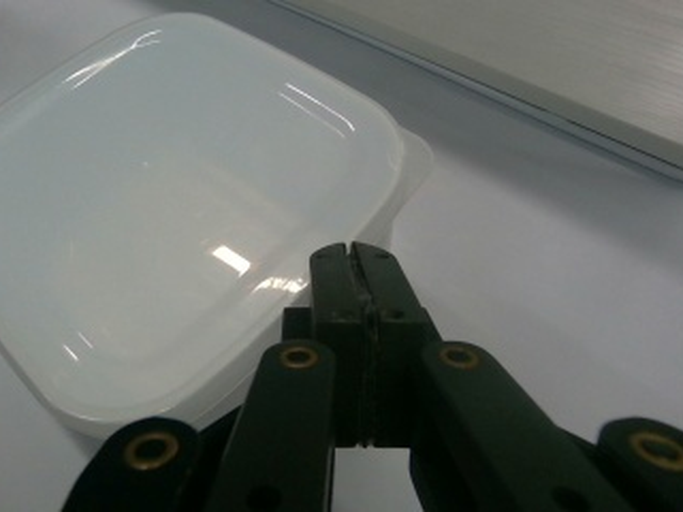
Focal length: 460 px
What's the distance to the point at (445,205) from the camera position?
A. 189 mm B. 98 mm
A
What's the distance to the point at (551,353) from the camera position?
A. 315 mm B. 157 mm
B
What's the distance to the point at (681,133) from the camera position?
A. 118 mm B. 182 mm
B
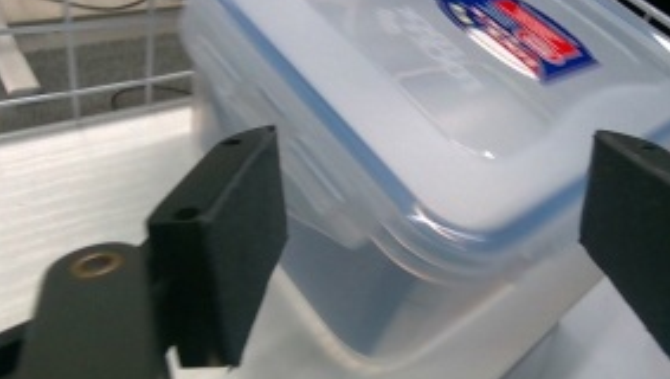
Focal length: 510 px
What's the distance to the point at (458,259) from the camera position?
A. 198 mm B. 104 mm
B
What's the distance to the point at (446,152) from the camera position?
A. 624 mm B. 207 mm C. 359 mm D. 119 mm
D
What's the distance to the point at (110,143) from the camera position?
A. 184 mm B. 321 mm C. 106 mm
A
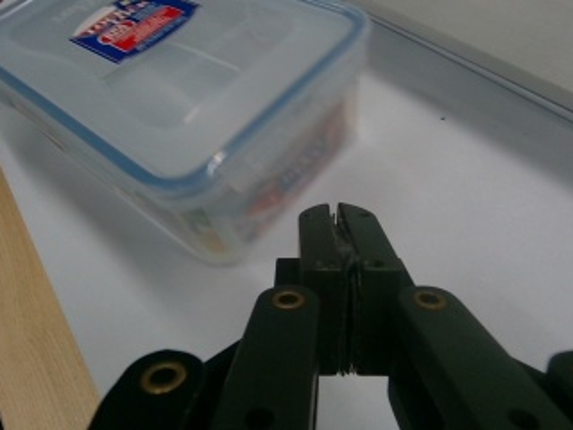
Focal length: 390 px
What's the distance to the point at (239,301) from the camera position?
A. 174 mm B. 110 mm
A
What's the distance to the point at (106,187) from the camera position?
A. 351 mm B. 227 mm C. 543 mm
B
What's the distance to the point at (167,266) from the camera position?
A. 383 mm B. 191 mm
B
